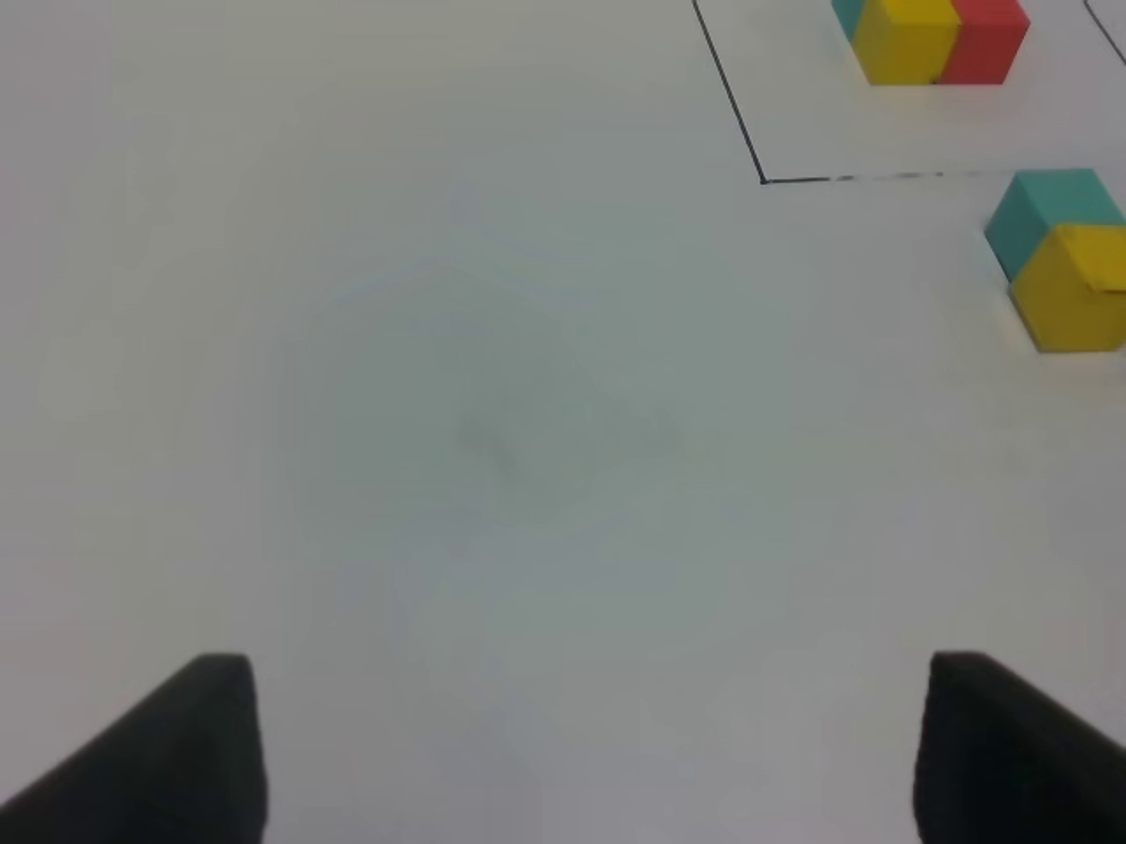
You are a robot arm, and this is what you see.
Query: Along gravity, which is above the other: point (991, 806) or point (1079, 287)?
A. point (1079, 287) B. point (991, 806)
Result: B
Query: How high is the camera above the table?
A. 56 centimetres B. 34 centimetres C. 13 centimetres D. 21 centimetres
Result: B
